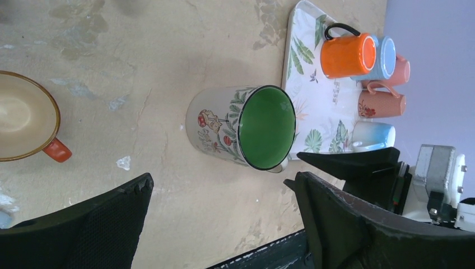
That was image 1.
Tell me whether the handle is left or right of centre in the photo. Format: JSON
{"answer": "left"}
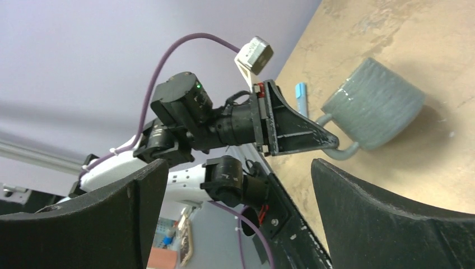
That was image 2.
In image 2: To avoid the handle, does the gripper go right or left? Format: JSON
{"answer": "left"}
